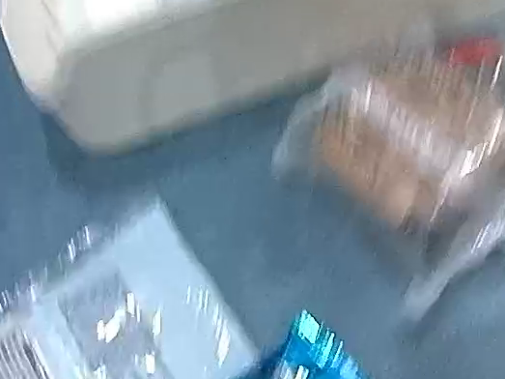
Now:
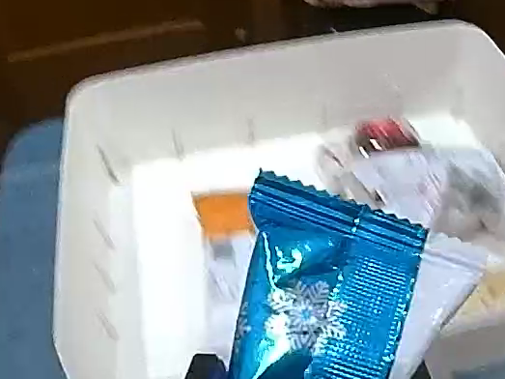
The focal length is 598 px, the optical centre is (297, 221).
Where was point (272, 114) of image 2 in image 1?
out of view
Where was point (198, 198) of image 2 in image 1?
out of view
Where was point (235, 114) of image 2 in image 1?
out of view
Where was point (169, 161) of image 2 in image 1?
out of view
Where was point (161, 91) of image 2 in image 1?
out of view
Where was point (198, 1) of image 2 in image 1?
out of view
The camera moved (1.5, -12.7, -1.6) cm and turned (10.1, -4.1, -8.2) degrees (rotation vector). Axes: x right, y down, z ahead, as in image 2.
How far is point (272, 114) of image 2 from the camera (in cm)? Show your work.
Match in image 1: out of view, so can't triangulate
Depth ≈ 47.9 cm
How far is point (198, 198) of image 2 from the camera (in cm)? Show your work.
Match in image 1: out of view, so can't triangulate
Depth ≈ 44.3 cm
